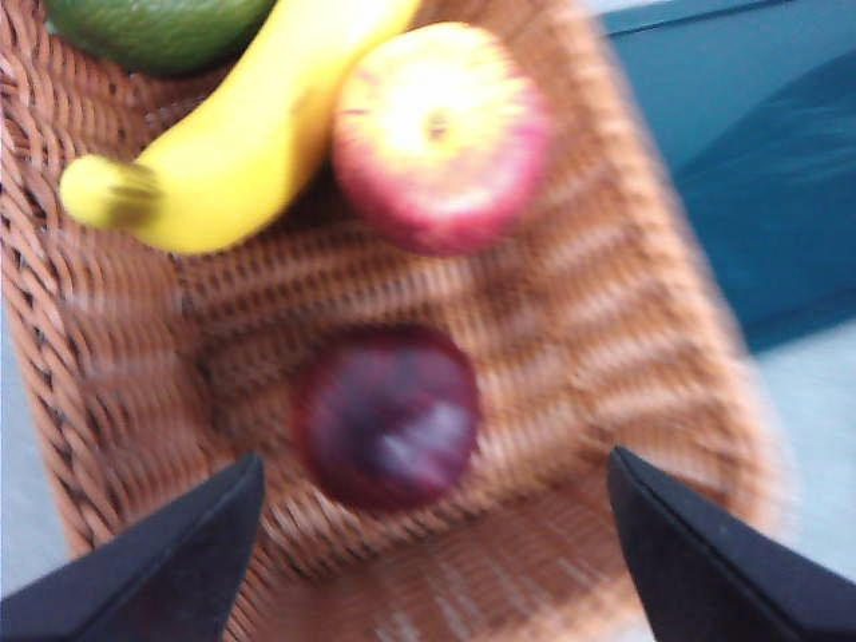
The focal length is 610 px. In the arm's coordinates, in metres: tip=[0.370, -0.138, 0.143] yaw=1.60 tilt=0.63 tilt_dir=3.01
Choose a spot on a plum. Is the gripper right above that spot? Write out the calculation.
Plum: at (389, 419)
Spot straight below the gripper: (423, 472)
Error right in the picture ≈ -0.010 m
Error up in the picture ≈ 0.014 m
Picture right, in the arm's axes = (cos(yaw), sin(yaw)) = (cos(1.60), sin(1.60)) = (-0.029, 1.000)
Picture up, in the arm's axes = (-sin(yaw), cos(yaw)) = (-1.000, -0.029)
Move = error right × picture right + error up × picture up = -0.010 × (-0.029, 1.000) + 0.014 × (-1.000, -0.029) = (-0.014, -0.010) m
New position = tip + move = (0.370, -0.138) + (-0.014, -0.010) = (0.356, -0.148) m
Length of the move = √((-0.014)² + (-0.010)²) = 0.017 m
Lined up (within 0.02 m)? 0.017 < 0.02, so yes
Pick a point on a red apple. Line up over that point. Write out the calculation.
Red apple: at (440, 134)
Spot straight below the gripper: (423, 472)
Error right in the picture ≈ 0.005 m
Error up in the picture ≈ 0.098 m
Picture right, in the arm's axes = (cos(yaw), sin(yaw)) = (cos(1.60), sin(1.60)) = (-0.029, 1.000)
Picture up, in the arm's axes = (-sin(yaw), cos(yaw)) = (-1.000, -0.029)
Move = error right × picture right + error up × picture up = 0.005 × (-0.029, 1.000) + 0.098 × (-1.000, -0.029) = (-0.098, 0.002) m
New position = tip + move = (0.370, -0.138) + (-0.098, 0.002) = (0.272, -0.136) m
Length of the move = √((-0.098)² + 0.002²) = 0.098 m
Lined up to begin with (within 0.02 m)? 0.098 ≥ 0.02, so no
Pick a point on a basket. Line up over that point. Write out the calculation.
Basket: at (602, 336)
Spot straight below the gripper: (423, 472)
Error right in the picture ≈ 0.068 m
Error up in the picture ≈ 0.048 m
Picture right, in the arm's axes = (cos(yaw), sin(yaw)) = (cos(1.60), sin(1.60)) = (-0.029, 1.000)
Picture up, in the arm's axes = (-sin(yaw), cos(yaw)) = (-1.000, -0.029)
Move = error right × picture right + error up × picture up = 0.068 × (-0.029, 1.000) + 0.048 × (-1.000, -0.029) = (-0.050, 0.067) m
New position = tip + move = (0.370, -0.138) + (-0.050, 0.067) = (0.320, -0.071) m
Length of the move = √((-0.050)² + 0.067²) = 0.084 m
Lined up to begin with (within 0.02 m)? 0.084 ≥ 0.02, so no
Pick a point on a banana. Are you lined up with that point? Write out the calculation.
Banana: at (242, 149)
Spot straight below the gripper: (423, 472)
Error right in the picture ≈ -0.054 m
Error up in the picture ≈ 0.096 m
Picture right, in the arm's axes = (cos(yaw), sin(yaw)) = (cos(1.60), sin(1.60)) = (-0.029, 1.000)
Picture up, in the arm's axes = (-sin(yaw), cos(yaw)) = (-1.000, -0.029)
Move = error right × picture right + error up × picture up = -0.054 × (-0.029, 1.000) + 0.096 × (-1.000, -0.029) = (-0.094, -0.057) m
New position = tip + move = (0.370, -0.138) + (-0.094, -0.057) = (0.276, -0.195) m
Length of the move = √((-0.094)² + (-0.057)²) = 0.110 m
Lined up (within 0.02 m)? 0.110 ≥ 0.02, so no
